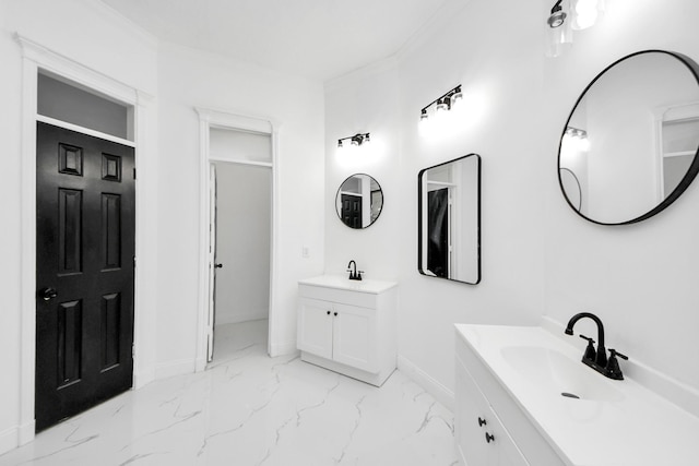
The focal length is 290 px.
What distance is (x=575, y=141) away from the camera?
1.31m

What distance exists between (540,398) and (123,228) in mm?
2883

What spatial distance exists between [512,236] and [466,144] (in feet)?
2.43

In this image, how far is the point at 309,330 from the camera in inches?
112

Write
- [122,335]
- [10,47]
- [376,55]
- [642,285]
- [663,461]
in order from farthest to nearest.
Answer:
[376,55] > [122,335] > [10,47] > [642,285] > [663,461]

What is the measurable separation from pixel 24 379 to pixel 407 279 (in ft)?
8.93

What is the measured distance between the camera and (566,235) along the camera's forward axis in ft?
4.54

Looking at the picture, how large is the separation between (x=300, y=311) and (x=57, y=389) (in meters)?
1.79

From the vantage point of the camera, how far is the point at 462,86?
6.82ft

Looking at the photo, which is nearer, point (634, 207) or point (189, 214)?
point (634, 207)

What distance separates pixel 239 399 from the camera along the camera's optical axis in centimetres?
226

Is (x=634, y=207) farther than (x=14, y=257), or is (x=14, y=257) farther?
(x=14, y=257)

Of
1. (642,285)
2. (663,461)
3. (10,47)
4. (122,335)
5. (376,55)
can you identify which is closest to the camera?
(663,461)

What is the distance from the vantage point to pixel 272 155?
3055mm

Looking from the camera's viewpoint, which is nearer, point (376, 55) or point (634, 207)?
point (634, 207)

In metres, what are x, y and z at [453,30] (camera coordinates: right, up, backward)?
(0.77, 1.50, -2.14)

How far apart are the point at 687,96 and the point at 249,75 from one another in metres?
3.15

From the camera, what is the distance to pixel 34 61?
1.83 meters

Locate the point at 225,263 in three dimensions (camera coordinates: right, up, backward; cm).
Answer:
(-177, -44, -415)

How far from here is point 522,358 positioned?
1245 millimetres

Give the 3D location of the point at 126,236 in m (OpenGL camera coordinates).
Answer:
(-1.83, -0.03, -2.38)

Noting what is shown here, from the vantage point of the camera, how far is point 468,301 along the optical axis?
201cm

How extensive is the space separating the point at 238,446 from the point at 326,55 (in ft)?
10.6
